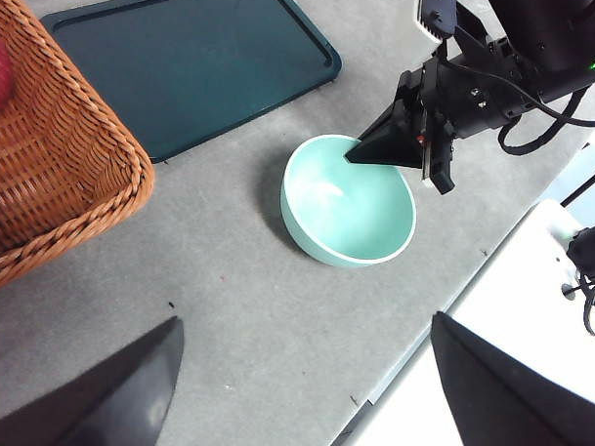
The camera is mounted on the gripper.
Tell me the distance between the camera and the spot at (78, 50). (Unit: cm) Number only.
38.8
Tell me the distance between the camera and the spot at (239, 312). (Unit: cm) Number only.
34.7
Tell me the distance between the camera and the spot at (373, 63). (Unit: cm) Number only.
53.0
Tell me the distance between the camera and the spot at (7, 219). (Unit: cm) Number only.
30.7
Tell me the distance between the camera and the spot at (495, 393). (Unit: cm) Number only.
8.6
